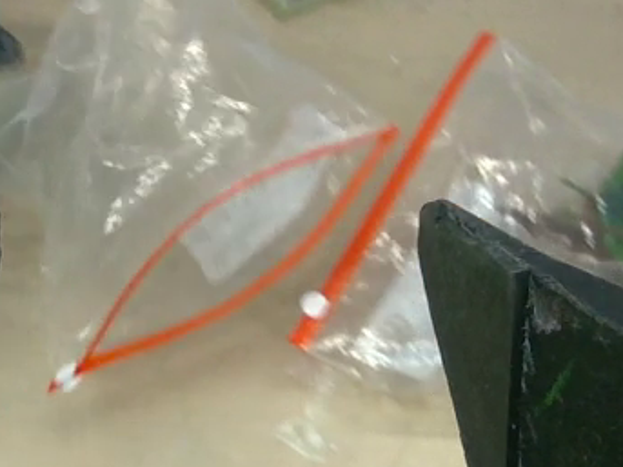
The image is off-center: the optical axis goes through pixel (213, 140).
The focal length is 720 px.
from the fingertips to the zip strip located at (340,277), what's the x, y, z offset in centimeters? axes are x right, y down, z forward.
(8.0, 6.9, 29.6)
